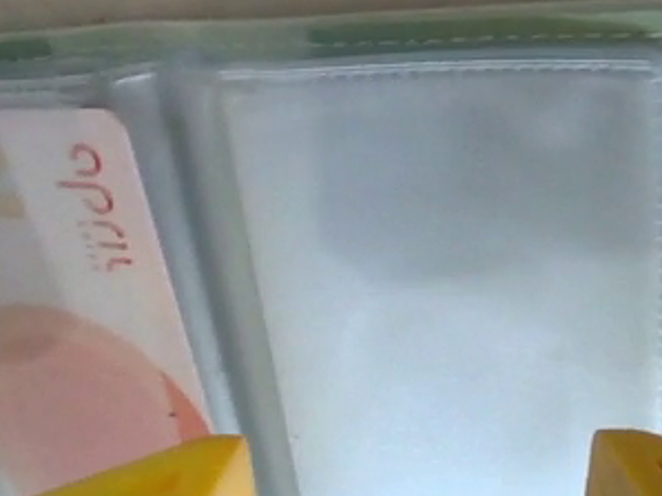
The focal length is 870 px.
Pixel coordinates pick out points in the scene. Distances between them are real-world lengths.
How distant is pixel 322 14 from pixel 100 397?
0.072m

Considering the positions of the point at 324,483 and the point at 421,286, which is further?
the point at 324,483

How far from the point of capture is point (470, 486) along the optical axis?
124mm

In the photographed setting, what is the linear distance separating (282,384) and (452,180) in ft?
0.140

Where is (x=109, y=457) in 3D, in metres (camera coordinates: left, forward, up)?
(0.036, 0.150, -0.034)

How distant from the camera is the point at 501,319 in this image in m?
0.110

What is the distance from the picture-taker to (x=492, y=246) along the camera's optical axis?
10.5 cm

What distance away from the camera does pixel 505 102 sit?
0.096 m

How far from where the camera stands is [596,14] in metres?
0.094

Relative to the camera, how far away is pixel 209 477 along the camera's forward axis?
83 millimetres

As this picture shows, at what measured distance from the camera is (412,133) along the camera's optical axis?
101mm

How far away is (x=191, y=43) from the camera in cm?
11.5

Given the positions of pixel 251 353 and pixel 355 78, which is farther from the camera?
pixel 251 353

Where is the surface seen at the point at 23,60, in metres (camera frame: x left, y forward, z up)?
(0.043, 0.124, 0.027)

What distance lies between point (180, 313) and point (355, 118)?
42 millimetres

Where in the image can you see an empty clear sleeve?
[415,452]
